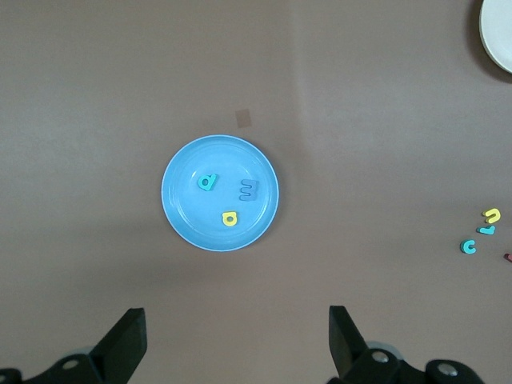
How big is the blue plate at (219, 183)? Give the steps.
Actual span ≈ 19.7 cm
Edge pixels: (162, 193), (278, 193)
Span in pixels = 278 - 162 = 116 px
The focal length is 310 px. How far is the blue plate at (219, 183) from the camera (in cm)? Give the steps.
Distance from the camera = focal length × actual span / span in pixels = 310 × 19.7 / 116 = 52.6 cm
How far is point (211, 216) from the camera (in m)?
0.546
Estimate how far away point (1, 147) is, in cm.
53.8
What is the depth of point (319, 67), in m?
0.527
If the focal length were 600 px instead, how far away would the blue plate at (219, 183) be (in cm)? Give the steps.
Distance from the camera = focal length × actual span / span in pixels = 600 × 19.7 / 116 = 101.9 cm
